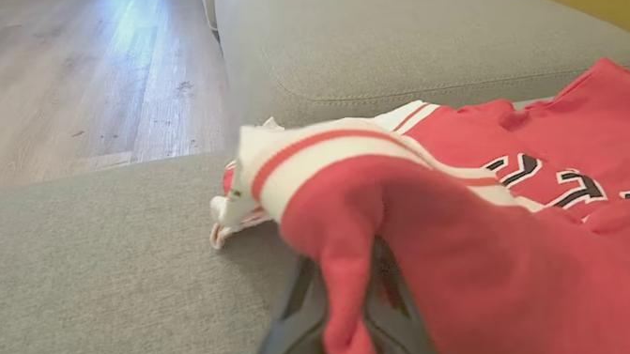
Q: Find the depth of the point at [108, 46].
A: The point at [108, 46] sits about 1885 mm away.
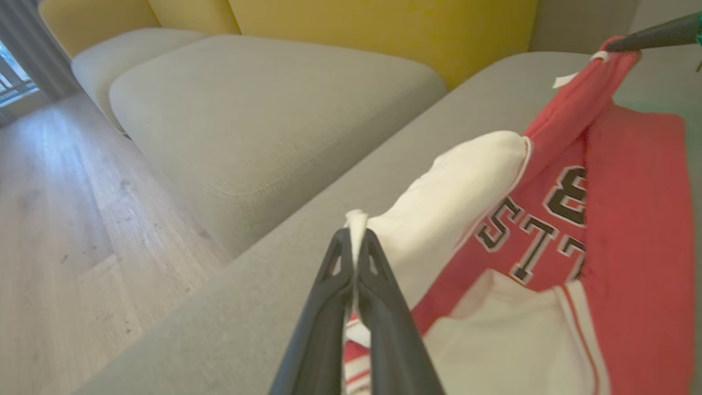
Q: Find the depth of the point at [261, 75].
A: The point at [261, 75] sits about 712 mm away.
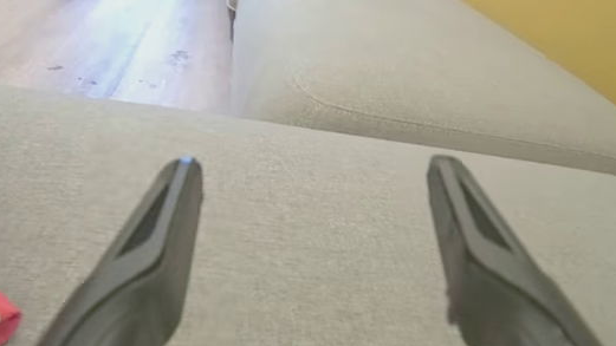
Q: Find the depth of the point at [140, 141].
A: The point at [140, 141] sits about 370 mm away.
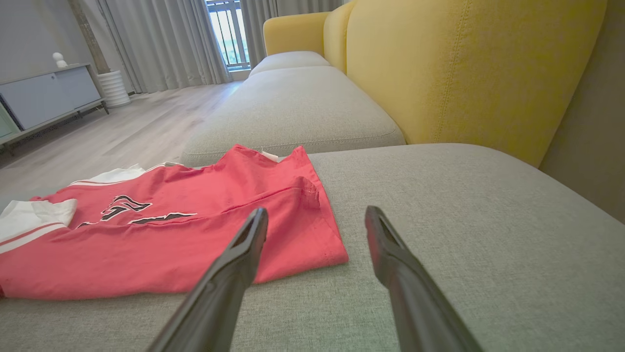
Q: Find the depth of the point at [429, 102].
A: The point at [429, 102] sits about 508 mm away.
